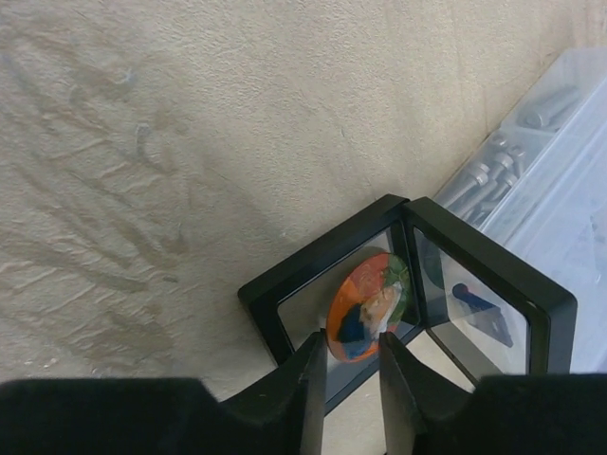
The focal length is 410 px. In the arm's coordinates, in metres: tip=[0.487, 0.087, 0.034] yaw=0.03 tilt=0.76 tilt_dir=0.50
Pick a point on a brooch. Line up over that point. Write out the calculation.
Brooch: pixel (368, 305)
Where the gripper would land: (352, 334)
Gap right in the picture ≈ 0.005 m
Gap up in the picture ≈ 0.010 m
Picture right, in the arm's axes = (cos(yaw), sin(yaw)) = (cos(0.03), sin(0.03)) = (1.000, 0.030)
Picture up, in the arm's axes = (-sin(yaw), cos(yaw)) = (-0.030, 1.000)
Move = gap right × picture right + gap up × picture up = 0.005 × (1.000, 0.030) + 0.010 × (-0.030, 1.000) = (0.005, 0.010) m
Goal = tip + move = (0.487, 0.087) + (0.005, 0.010) = (0.492, 0.097) m
Distance to move = √(0.005² + 0.010²) = 0.011 m
Lined up before moving (within 0.02 m)? 0.011 < 0.02, so yes
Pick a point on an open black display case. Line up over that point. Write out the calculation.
Open black display case: pixel (406, 285)
Where the gripper would land: (352, 334)
Gap right in the picture ≈ 0.025 m
Gap up in the picture ≈ 0.010 m
Picture right, in the arm's axes = (cos(yaw), sin(yaw)) = (cos(0.03), sin(0.03)) = (1.000, 0.030)
Picture up, in the arm's axes = (-sin(yaw), cos(yaw)) = (-0.030, 1.000)
Move = gap right × picture right + gap up × picture up = 0.025 × (1.000, 0.030) + 0.010 × (-0.030, 1.000) = (0.025, 0.011) m
Goal = tip + move = (0.487, 0.087) + (0.025, 0.011) = (0.512, 0.098) m
Distance to move = √(0.025² + 0.011²) = 0.027 m
Lined up before moving (within 0.02 m)? 0.027 ≥ 0.02, so no
